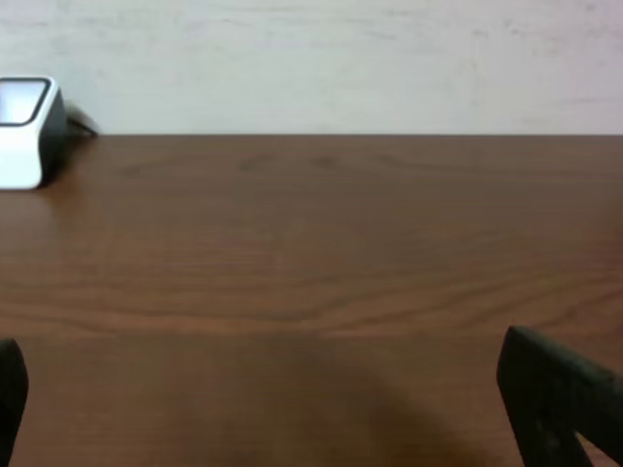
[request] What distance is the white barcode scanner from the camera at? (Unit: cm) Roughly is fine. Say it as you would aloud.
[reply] Forty-six centimetres
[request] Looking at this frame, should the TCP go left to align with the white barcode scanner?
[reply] Yes
